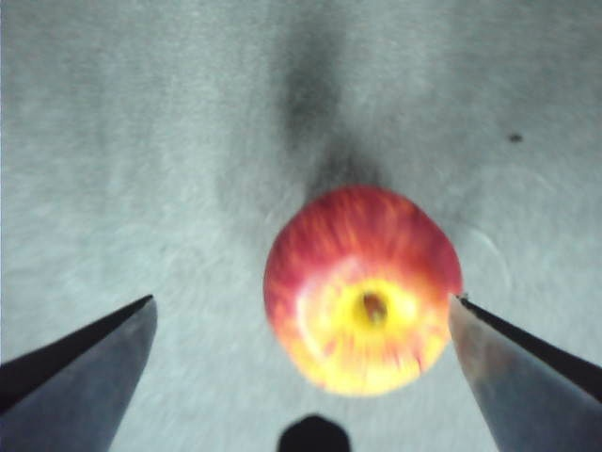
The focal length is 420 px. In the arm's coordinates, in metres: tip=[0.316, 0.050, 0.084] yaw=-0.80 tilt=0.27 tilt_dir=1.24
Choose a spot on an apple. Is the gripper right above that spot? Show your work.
Apple: at (362, 286)
Spot straight below the gripper: (310, 300)
Error right in the image ≈ 0.016 m
Error up in the image ≈ 0.005 m
Image right, in the arm's axes = (cos(yaw), sin(yaw)) = (cos(-0.80), sin(-0.80)) = (0.697, -0.717)
Image up, in the arm's axes = (-sin(yaw), cos(yaw)) = (0.717, 0.697)
Move = error right * image right + error up * image up = 0.016 * (0.697, -0.717) + 0.005 * (0.717, 0.697) = (0.015, -0.008) m
Goal = tip + move = (0.316, 0.050) + (0.015, -0.008) = (0.331, 0.042) m
Distance to move = sqrt(0.015^2 + (-0.008)^2) = 0.017 m
Lined up (within 0.02 m)? 0.017 < 0.02, so yes
